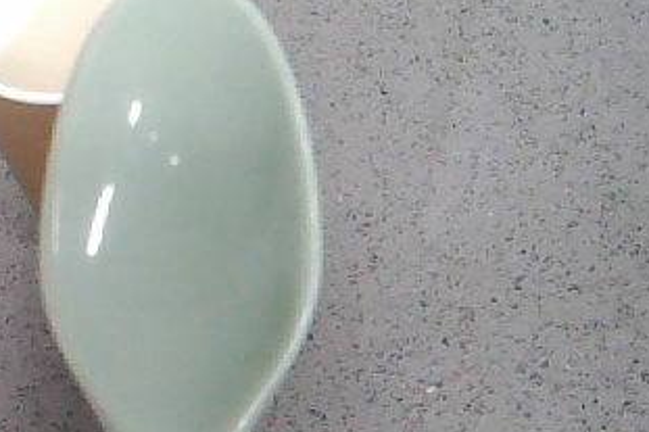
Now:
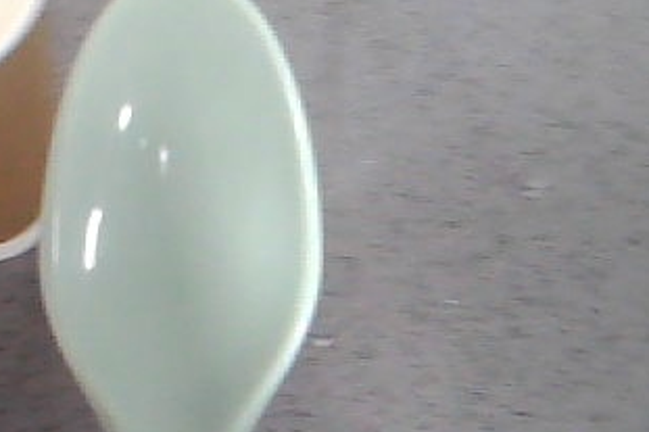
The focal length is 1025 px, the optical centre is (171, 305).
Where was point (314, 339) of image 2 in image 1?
[417, 380]
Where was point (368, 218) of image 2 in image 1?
[484, 267]
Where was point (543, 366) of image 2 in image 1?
out of view
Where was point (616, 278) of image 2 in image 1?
out of view
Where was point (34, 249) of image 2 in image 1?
hidden
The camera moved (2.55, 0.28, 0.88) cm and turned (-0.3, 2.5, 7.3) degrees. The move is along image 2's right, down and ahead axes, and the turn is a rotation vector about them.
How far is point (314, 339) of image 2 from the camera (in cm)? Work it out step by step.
In image 1: (417, 380)
Lens distortion: small
Without the rotation = (417, 380) rotated by (0.3, -2.5, -7.3) degrees = (377, 345)
Disparity in x = 377 - 314 = 63 px
Pixels from centre = 377 - 171 = 206 px
Depth = (focal length * move right - pixels from centre * move ahead) / disparity = (1025 * 2.55 - 206 * 0.88) / 63 = (2613.75 - 181.28) / 63 = 2432.47 / 63 = 38.6 cm
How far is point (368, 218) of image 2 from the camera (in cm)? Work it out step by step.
In image 1: (484, 267)
Lens distortion: small
Without the rotation = (484, 267) rotated by (0.3, -2.5, -7.3) degrees = (428, 226)
Disparity in x = 428 - 368 = 60 px
Pixels from centre = 428 - 171 = 257 px
Depth = (focal length * move right - pixels from centre * move ahead) / disparity = (1025 * 2.55 - 257 * 0.88) / 60 = (2613.75 - 226.16) / 60 = 2387.59 / 60 = 39.8 cm
